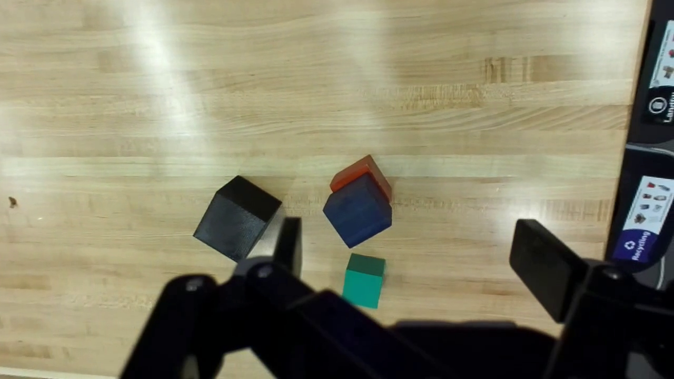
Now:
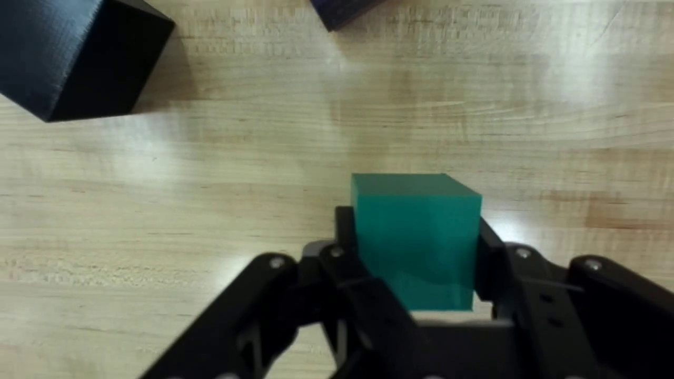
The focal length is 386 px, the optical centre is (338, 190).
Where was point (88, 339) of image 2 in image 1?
hidden
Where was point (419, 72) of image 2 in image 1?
[398, 225]
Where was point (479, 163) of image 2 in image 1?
[429, 264]
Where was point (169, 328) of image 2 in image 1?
hidden
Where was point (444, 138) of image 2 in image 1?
[411, 253]
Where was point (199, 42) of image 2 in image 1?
[293, 210]
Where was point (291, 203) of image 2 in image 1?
[337, 280]
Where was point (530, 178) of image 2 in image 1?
[454, 271]
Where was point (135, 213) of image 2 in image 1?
hidden
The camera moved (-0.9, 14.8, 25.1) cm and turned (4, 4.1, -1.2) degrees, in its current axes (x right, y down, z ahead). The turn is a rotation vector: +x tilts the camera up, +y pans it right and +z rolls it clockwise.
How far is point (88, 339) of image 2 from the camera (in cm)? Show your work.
In image 1: hidden, so can't triangulate
Estimated depth ≈ 29.3 cm
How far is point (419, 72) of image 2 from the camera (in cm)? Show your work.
In image 1: (398, 225)
Lens distortion: small
With the camera's turn undone = (398, 225) rotated by (-4, -4.1, 1.2) degrees = (369, 253)
Disparity in y = 253 − 72 = 181 px
Pixels from centre = 253 − 190 = 63 px
Depth = (focal length × move down − pixels from centre × move ahead) / disparity = (386 × 14.8 − 63 × 25.1) / 181 = (5712.8 − 1581.3) / 181 = 4131.5 / 181 = 22.8 cm
